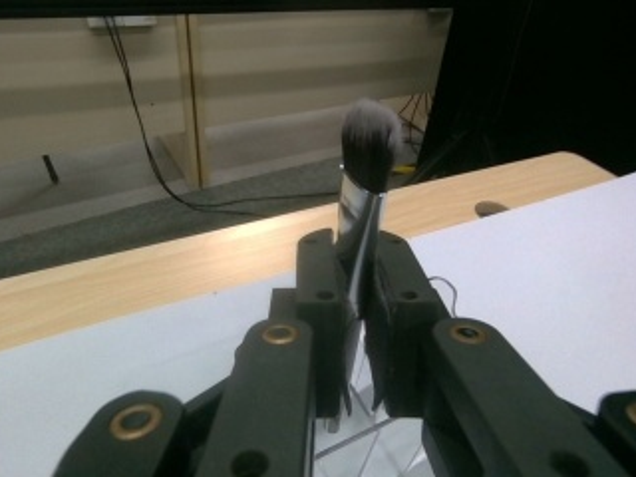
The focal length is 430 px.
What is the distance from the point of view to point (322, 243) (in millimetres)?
100

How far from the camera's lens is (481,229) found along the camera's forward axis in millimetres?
463

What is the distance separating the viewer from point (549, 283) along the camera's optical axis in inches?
16.09

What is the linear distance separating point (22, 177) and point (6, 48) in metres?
0.697

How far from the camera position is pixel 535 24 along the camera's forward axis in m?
1.271

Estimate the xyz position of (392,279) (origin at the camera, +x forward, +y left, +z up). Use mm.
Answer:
(86, -15, -8)

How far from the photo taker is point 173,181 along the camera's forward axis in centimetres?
167.8

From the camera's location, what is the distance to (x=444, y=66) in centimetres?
133.6

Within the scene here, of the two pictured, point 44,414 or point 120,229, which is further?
point 120,229

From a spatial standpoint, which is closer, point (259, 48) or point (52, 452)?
point (52, 452)

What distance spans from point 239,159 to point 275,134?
0.282 meters

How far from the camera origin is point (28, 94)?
3.667 ft

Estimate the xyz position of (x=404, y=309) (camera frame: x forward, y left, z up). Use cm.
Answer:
(7.8, -1.6, -1.3)

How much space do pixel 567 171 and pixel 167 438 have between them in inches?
27.32

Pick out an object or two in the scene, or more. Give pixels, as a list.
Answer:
- makeup brush (364, 189)

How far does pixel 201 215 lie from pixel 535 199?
1.215 m

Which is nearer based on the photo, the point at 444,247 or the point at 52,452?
the point at 52,452

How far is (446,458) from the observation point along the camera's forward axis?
7.1cm
